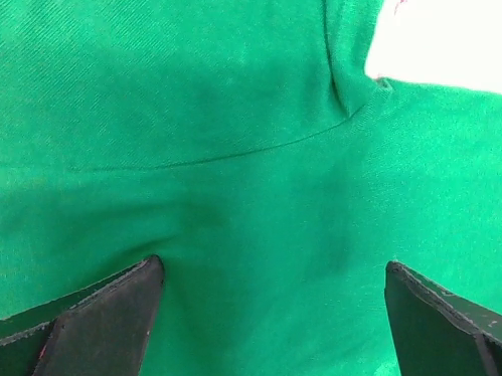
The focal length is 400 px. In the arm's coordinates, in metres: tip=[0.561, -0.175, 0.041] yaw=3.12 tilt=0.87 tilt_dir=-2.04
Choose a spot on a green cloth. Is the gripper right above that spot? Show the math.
Green cloth: pixel (268, 159)
Where the gripper would land: (252, 258)
Offset right in the picture ≈ 0.006 m
Offset up in the picture ≈ 0.042 m
Picture right, in the arm's axes = (cos(yaw), sin(yaw)) = (cos(3.12), sin(3.12)) = (-1.000, 0.022)
Picture up, in the arm's axes = (-sin(yaw), cos(yaw)) = (-0.022, -1.000)
Move = offset right * picture right + offset up * picture up = 0.006 * (-1.000, 0.022) + 0.042 * (-0.022, -1.000) = (-0.007, -0.042) m
New position = tip + move = (0.561, -0.175) + (-0.007, -0.042) = (0.554, -0.217) m
Distance to move = sqrt((-0.007)^2 + (-0.042)^2) = 0.043 m
Lined up (within 0.02 m)? 0.043 >= 0.02, so no
